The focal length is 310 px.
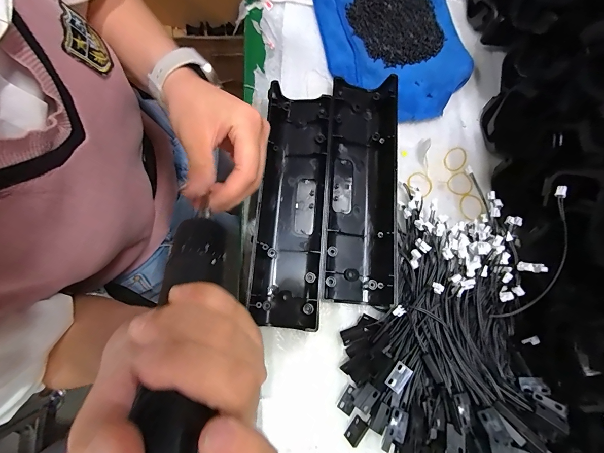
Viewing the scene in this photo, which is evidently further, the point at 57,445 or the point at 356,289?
the point at 57,445

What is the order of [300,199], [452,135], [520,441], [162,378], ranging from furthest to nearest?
[452,135], [300,199], [520,441], [162,378]

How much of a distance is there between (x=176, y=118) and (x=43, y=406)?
1.07m

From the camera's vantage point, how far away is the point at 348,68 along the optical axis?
0.38 m

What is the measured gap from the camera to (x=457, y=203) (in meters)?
0.36

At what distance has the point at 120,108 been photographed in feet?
0.92

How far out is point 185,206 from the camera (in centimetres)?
44.7

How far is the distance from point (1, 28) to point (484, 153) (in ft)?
1.46

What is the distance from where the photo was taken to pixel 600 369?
25.5cm

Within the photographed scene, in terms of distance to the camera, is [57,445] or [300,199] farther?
[57,445]

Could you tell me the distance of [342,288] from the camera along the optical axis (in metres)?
0.32

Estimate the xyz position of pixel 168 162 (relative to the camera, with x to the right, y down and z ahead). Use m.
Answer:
(-0.187, -0.090, 0.430)

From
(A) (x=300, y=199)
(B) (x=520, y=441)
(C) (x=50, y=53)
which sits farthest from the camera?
(A) (x=300, y=199)

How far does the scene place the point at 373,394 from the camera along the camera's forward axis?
0.28 metres

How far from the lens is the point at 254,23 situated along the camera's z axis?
0.38 metres

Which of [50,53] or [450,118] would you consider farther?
[450,118]

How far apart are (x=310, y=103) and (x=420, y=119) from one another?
0.13 m

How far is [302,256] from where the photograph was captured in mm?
319

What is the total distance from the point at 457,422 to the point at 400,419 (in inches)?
1.73

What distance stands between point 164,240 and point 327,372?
0.28 m

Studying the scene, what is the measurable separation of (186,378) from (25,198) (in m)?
0.16

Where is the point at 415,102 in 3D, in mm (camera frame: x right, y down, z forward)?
(137, -150, 380)

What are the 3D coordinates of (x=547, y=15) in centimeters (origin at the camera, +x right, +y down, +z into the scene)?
(22.1, -19.1, 28.5)
